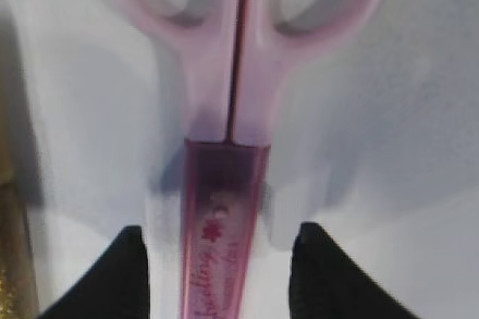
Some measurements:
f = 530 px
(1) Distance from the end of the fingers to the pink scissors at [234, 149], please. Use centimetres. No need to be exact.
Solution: 2cm.
